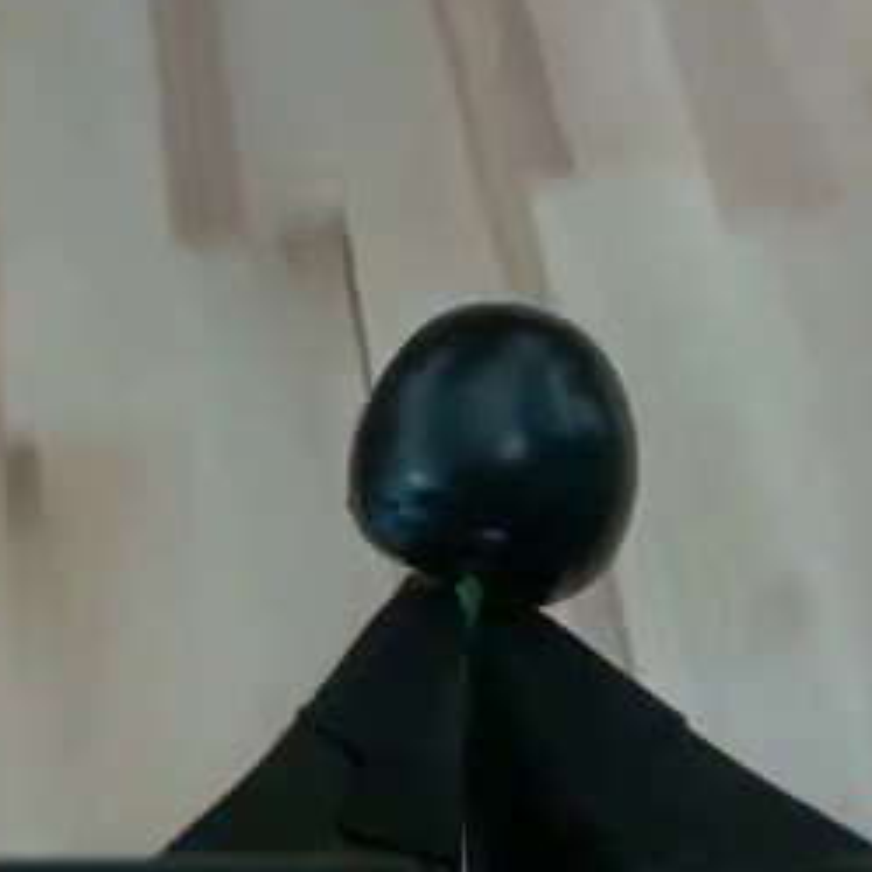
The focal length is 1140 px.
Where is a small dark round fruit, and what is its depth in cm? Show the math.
Position in the image: (499, 446)
Endpoints: (386, 365), (615, 550)
Size in pixels = sqrt((615 - 386)^2 + (550 - 365)^2) = 294 px
True size: about 2.6 cm
Depth = focal length * true size / size in pixels = 1140 * 2.6 / 294 = 10.1 cm
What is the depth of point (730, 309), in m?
0.257
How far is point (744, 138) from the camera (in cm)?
27.4
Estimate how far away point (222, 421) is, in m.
0.259
